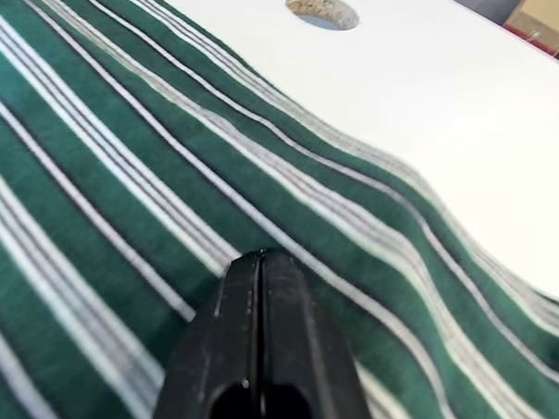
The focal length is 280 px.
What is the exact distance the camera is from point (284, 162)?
0.114 meters

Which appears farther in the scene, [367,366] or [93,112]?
[93,112]

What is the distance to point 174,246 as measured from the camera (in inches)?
3.57

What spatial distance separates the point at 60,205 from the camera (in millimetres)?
96

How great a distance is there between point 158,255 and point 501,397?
0.120m

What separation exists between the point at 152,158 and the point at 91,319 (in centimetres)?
6.1

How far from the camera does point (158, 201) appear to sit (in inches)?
3.85

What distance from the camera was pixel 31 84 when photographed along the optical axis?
11.8 cm

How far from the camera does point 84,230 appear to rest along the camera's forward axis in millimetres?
94

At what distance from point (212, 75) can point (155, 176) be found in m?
0.070

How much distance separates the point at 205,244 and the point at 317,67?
13.8 centimetres

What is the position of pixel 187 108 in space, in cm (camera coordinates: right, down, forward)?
(-4.1, -4.5, 12.7)

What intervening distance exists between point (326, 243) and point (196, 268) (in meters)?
0.045

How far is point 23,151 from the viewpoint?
103mm

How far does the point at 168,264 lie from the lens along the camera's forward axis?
8.7 cm

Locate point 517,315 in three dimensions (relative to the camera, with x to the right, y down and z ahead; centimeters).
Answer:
(8.7, 3.9, 10.3)

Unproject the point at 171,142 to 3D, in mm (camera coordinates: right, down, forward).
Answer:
(-44, -27, 116)

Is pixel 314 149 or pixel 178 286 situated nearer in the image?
pixel 178 286

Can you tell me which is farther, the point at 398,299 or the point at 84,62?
the point at 84,62

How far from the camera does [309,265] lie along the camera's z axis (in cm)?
9.5
